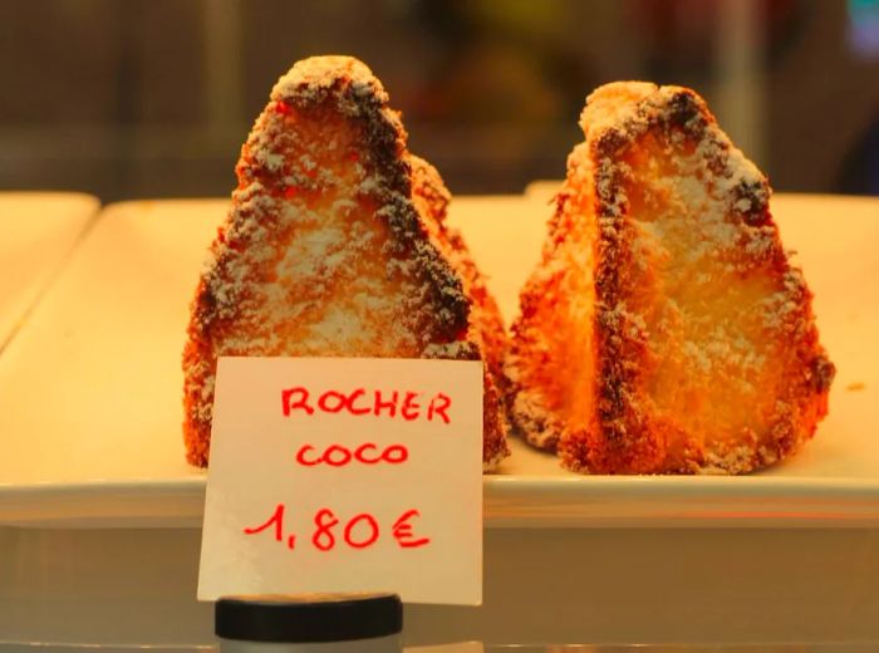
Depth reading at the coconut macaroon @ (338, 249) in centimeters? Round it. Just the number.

38

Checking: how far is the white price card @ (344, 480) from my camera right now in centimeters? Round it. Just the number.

34

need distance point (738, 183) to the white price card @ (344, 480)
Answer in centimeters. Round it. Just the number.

11

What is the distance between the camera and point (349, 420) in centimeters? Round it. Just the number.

35

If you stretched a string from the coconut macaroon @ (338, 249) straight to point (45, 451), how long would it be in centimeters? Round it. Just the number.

8

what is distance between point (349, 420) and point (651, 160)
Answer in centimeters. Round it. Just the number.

9

